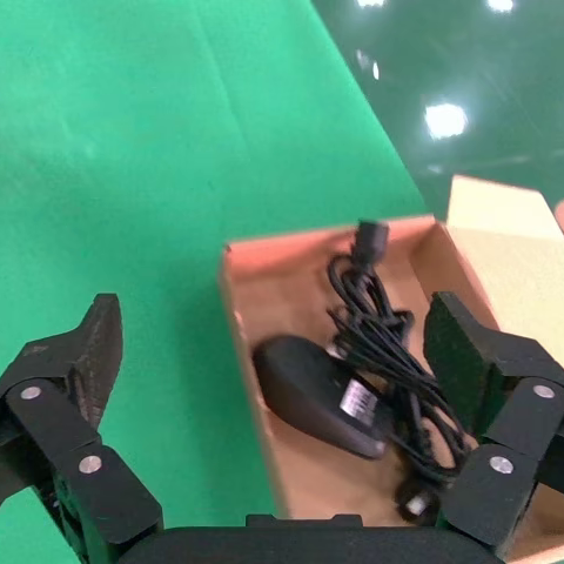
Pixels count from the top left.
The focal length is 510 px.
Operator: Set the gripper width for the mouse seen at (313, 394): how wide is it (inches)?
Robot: 2.0 in.
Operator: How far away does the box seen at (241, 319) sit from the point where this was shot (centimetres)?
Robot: 37.1 cm.
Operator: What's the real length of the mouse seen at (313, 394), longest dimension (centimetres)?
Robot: 10.1 cm.
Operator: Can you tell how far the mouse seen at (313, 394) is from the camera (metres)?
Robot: 0.320 m.
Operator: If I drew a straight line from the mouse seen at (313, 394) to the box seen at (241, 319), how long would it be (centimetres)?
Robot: 8.1 cm.
